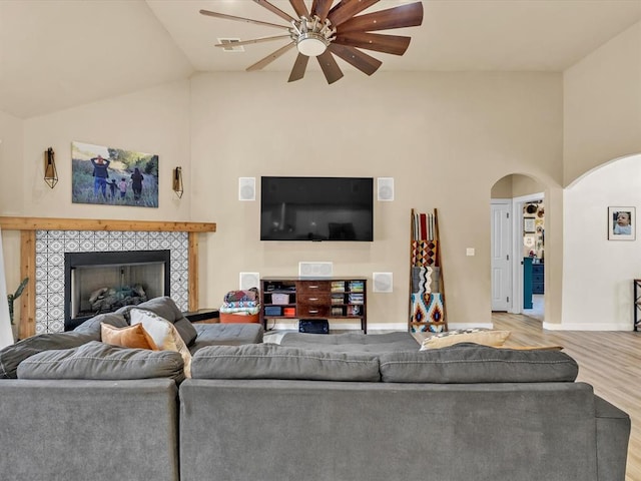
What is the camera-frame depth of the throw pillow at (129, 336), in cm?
183.9
